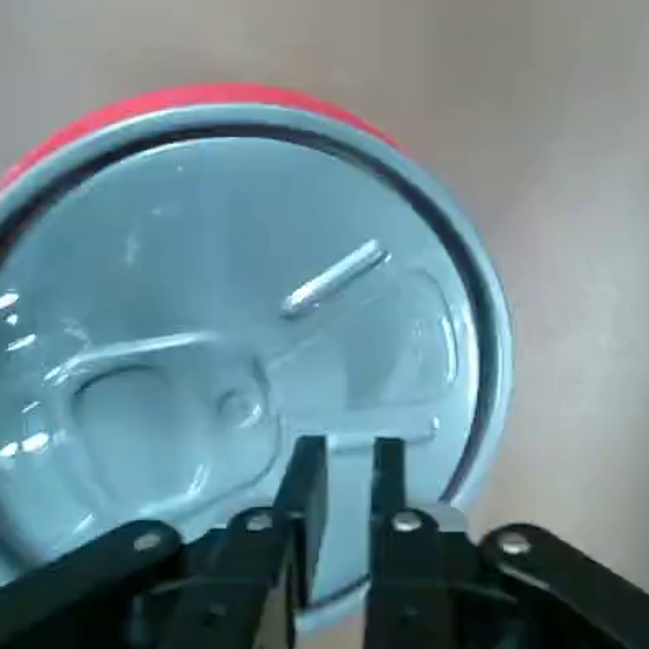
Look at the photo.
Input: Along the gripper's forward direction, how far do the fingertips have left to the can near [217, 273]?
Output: 0.020 metres
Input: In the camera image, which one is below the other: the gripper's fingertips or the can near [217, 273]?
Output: The gripper's fingertips
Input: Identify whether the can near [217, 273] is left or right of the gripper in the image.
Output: Left
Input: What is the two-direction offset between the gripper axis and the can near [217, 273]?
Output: Left 0.037 metres, up 0.046 metres
